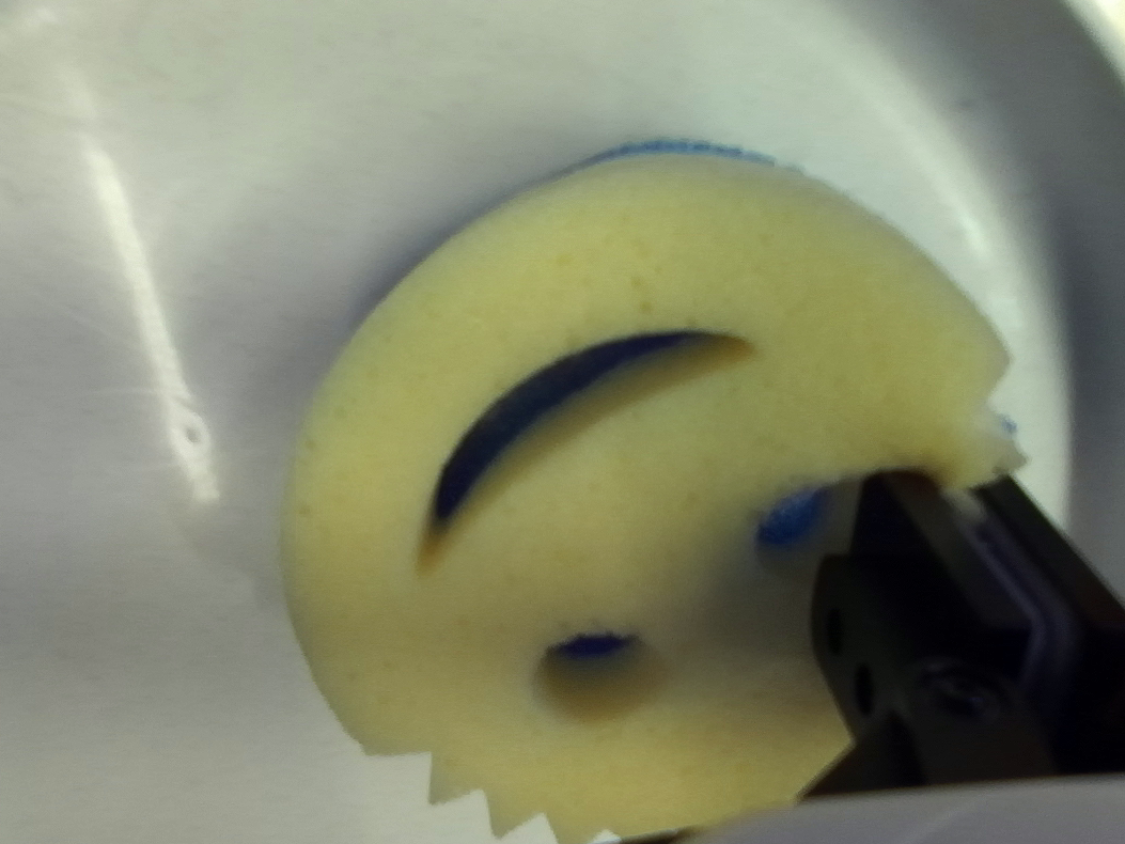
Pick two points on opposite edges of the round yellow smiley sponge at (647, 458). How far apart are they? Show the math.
Actual size ≈ 10.0 cm
Opposite edges: (440, 799), (816, 183)
Size in the image = √((816 − 440)² + (799 − 183)²) = 722 px
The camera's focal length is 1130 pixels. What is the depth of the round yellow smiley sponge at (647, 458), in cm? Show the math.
Depth = focal length × actual size ÷ size in the image = 1130 × 10.0 ÷ 722 = 15.7 cm
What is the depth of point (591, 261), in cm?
13.7
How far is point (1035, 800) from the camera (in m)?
0.08
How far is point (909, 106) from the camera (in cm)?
16.4
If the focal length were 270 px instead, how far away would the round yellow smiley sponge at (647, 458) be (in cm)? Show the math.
Depth = focal length × actual size ÷ size in the image = 270 × 10.0 ÷ 722 = 3.7 cm
